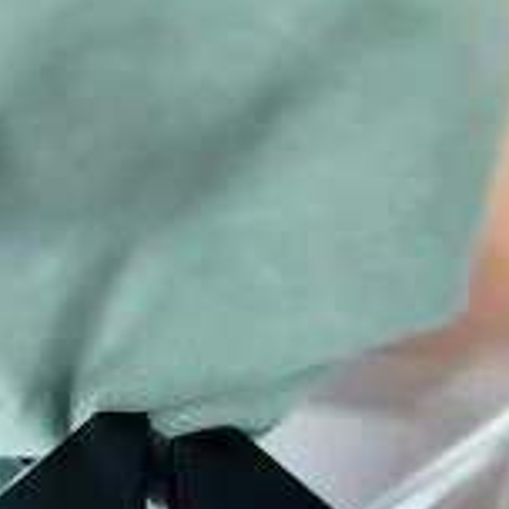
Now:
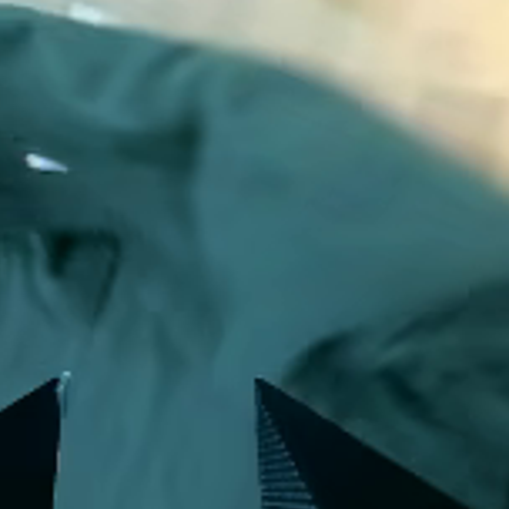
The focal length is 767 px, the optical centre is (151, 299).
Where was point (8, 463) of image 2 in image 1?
on the gripper
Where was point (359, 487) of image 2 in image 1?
on the gripper
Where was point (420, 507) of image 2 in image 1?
on the gripper
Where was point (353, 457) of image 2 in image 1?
on the gripper
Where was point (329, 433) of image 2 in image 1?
on the gripper
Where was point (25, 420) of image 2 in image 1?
on the gripper
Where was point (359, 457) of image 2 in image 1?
on the gripper
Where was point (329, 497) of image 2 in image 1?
on the gripper
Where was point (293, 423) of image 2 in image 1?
on the gripper
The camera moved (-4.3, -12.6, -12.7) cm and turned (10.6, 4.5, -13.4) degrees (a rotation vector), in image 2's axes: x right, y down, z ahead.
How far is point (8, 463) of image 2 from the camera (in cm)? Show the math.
Same point in image 1: it moves with the camera, so can't triangulate
Depth ≈ 15.1 cm
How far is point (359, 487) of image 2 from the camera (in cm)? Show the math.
Same point in image 1: it moves with the camera, so can't triangulate
Depth ≈ 13.8 cm
